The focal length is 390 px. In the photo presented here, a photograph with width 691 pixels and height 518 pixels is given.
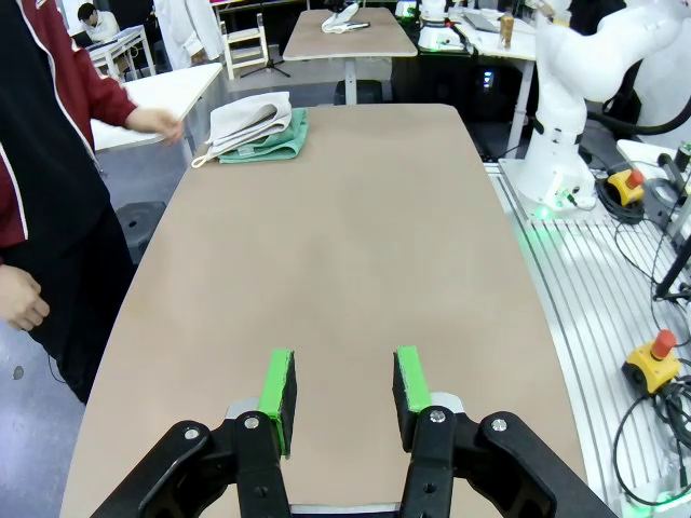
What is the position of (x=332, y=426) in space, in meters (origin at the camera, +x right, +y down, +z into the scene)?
(-0.013, 0.172, 0.396)

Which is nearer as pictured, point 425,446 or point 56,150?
point 425,446

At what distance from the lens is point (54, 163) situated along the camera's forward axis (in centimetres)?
49.3

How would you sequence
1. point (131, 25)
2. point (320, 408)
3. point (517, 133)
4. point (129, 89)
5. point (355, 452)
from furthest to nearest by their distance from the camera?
point (131, 25) → point (517, 133) → point (129, 89) → point (320, 408) → point (355, 452)

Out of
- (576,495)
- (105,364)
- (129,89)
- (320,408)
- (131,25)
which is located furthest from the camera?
(131,25)

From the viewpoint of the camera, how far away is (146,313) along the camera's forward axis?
510mm

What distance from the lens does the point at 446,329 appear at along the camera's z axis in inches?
18.56

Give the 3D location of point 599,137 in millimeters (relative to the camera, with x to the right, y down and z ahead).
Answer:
(2056, -1032, 2577)

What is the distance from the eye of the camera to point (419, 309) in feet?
1.624

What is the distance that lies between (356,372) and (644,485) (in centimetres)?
49.1

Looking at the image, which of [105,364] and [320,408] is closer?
[320,408]

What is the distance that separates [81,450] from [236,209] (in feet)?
1.487

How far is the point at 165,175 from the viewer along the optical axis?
236.9 cm

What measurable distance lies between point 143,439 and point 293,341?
22.2 cm

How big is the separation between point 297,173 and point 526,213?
50.7 centimetres

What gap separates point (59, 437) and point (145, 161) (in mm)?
1995

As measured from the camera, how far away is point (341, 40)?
167.3 cm

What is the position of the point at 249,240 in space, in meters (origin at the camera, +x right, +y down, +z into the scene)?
(-0.147, -0.040, 0.599)

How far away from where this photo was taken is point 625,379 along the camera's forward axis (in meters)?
0.534

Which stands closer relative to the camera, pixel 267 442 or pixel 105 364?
pixel 267 442

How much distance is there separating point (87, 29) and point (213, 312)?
3.973m

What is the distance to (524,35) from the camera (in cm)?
187.5

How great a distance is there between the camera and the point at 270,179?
0.706m
